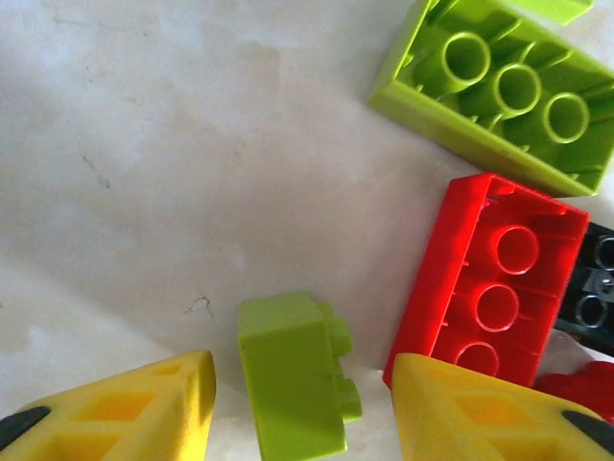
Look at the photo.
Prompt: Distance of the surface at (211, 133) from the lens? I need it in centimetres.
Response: 10.6

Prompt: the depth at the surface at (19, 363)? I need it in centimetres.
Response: 10.2

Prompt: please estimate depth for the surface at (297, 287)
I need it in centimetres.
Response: 11.2

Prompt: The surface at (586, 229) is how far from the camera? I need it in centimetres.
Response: 9.9

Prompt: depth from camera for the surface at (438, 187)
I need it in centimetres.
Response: 11.7

